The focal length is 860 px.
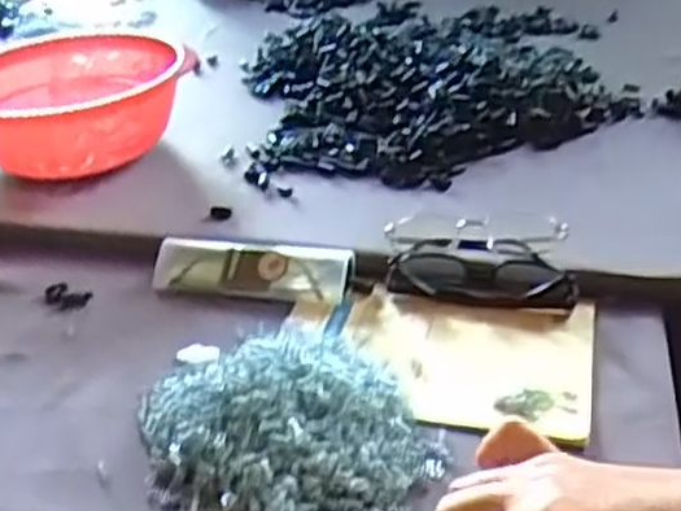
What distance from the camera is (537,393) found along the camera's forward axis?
547 millimetres

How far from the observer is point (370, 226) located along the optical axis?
70.5cm

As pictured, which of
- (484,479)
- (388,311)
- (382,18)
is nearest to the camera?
(484,479)

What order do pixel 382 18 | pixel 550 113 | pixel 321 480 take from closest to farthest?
pixel 321 480, pixel 550 113, pixel 382 18

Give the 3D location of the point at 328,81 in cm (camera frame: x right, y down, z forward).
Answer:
(-1.3, -18.7, 92.5)

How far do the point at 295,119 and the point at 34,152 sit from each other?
0.263m

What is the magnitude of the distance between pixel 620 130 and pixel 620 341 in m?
0.329

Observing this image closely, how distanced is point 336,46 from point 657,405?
59.4 cm

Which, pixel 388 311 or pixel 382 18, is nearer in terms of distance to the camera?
pixel 388 311

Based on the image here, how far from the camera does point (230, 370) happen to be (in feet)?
1.747

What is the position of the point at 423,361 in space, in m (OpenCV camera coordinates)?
(0.055, 0.071, 0.584)

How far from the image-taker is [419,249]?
666mm

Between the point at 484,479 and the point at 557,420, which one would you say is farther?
the point at 557,420

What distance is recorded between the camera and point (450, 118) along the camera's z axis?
826mm

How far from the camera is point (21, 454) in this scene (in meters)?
0.528

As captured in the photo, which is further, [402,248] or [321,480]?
[402,248]

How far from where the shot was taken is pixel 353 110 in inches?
34.86

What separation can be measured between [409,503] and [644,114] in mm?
550

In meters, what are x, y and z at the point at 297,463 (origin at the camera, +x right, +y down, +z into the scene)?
(-0.024, 0.117, 0.486)

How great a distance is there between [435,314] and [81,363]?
9.94 inches

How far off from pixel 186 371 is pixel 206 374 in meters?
0.027

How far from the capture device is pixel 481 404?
53.9cm

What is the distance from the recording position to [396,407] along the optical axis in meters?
0.529
